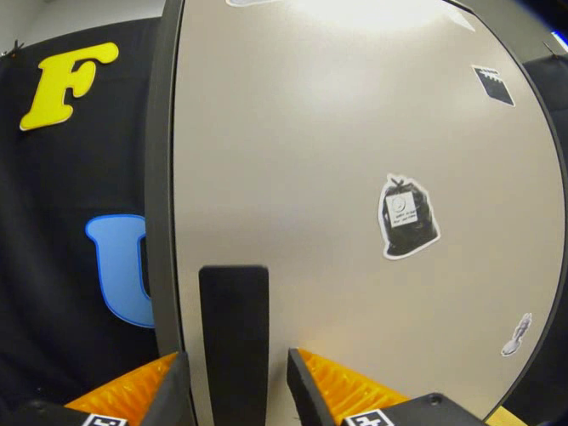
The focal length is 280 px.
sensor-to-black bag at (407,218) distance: 16.4cm
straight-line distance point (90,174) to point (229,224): 62.8cm
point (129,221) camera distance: 58.0cm
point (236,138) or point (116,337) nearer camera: Point (236,138)
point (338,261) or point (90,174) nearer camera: Point (338,261)
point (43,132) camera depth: 52.8cm
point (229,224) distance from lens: 14.5cm
